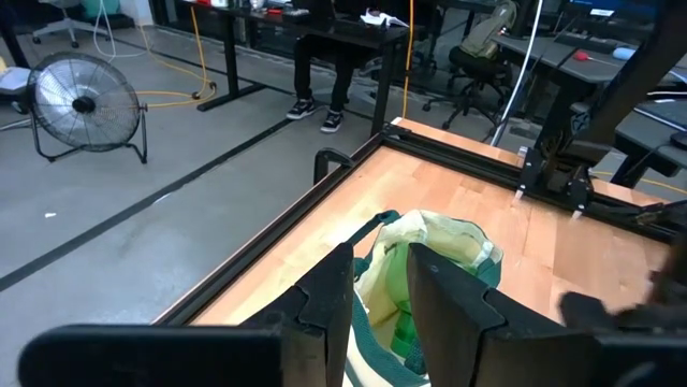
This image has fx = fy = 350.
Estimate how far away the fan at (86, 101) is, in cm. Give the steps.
Physical size: about 54.2 cm
Endpoints: (86, 151), (87, 55)
Size in the image = sqrt((87 - 86)^2 + (151 - 55)^2) = 96 px
Depth = focal length * physical size / size in the image = 350 * 54.2 / 96 = 197.6 cm
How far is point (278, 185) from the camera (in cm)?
211.6
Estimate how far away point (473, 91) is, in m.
3.201
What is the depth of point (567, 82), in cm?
101.7
